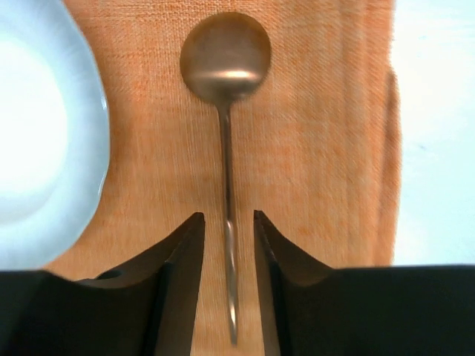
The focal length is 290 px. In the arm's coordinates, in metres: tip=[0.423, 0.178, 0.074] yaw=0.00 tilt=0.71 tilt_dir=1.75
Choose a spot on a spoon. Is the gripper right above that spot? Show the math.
Spoon: pixel (226, 58)
Going straight down, the gripper lands at: (237, 203)
Error right in the image ~ -0.002 m
Error up in the image ~ 0.080 m
Image right, in the arm's axes = (cos(yaw), sin(yaw)) = (cos(0.00), sin(0.00)) = (1.000, 0.000)
Image up, in the arm's axes = (-sin(yaw), cos(yaw)) = (0.000, 1.000)
Move = error right * image right + error up * image up = -0.002 * (1.000, 0.000) + 0.080 * (0.000, 1.000) = (-0.002, 0.080) m
Goal = tip + move = (0.423, 0.178) + (-0.002, 0.080) = (0.421, 0.258) m
Length of the move = sqrt((-0.002)**2 + 0.080**2) = 0.080 m
Lined up (within 0.02 m)? 0.080 >= 0.02, so no
